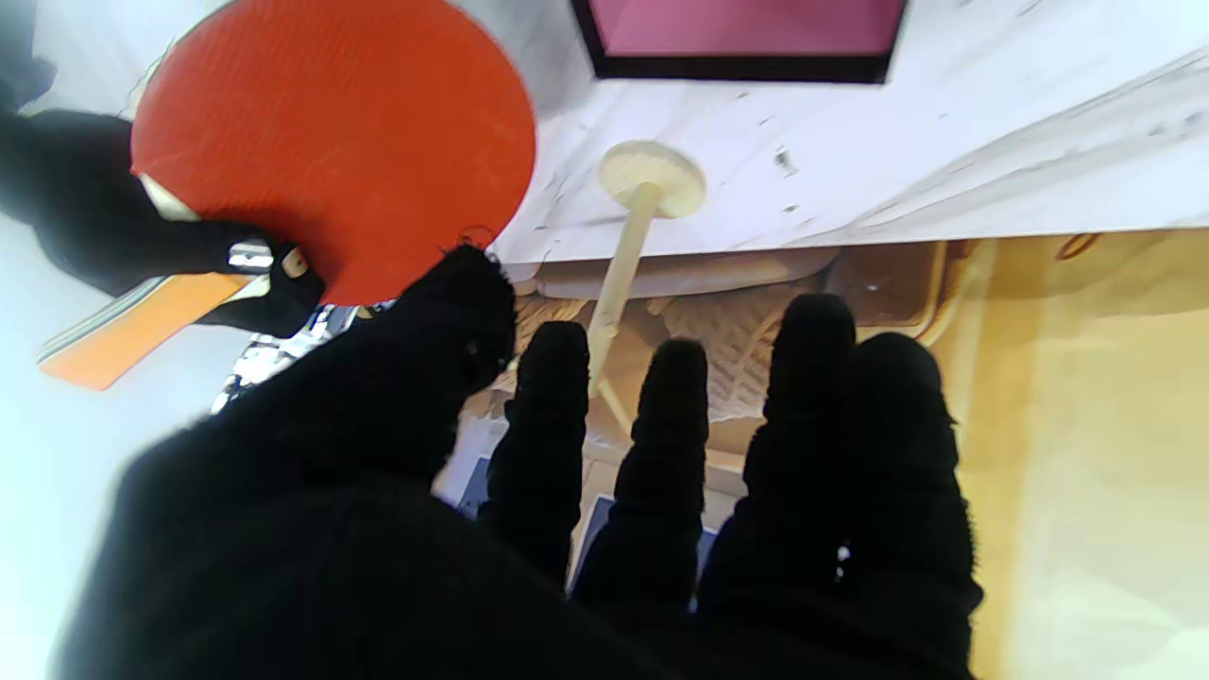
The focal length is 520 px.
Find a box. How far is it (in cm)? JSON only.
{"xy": [737, 65], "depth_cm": 22.2}
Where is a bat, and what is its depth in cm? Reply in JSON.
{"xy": [330, 143], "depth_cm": 21.1}
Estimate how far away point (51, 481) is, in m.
0.81
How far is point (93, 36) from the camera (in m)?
0.47
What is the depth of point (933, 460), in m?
0.08
